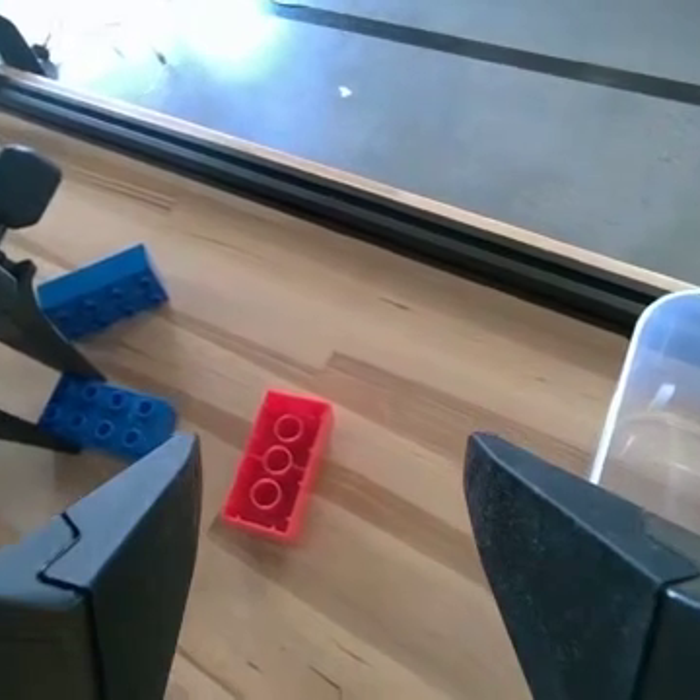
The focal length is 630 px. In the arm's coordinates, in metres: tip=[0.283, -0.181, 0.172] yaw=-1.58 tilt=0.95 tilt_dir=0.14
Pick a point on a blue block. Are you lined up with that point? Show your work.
Blue block: at (109, 290)
Going straight down, the gripper lands at: (399, 634)
Offset right in the picture ≈ -0.139 m
Offset up in the picture ≈ 0.173 m
Picture right, in the arm's axes = (cos(yaw), sin(yaw)) = (cos(-1.58), sin(-1.58)) = (-0.009, -1.000)
Picture up, in the arm's axes = (-sin(yaw), cos(yaw)) = (1.000, -0.009)
Move = offset right * picture right + offset up * picture up = -0.139 * (-0.009, -1.000) + 0.173 * (1.000, -0.009) = (0.174, 0.137) m
New position = tip + move = (0.283, -0.181) + (0.174, 0.137) = (0.457, -0.044) m
Distance to move = sqrt(0.174^2 + 0.137^2) = 0.221 m
Lined up (within 0.02 m)? 0.221 >= 0.02, so no
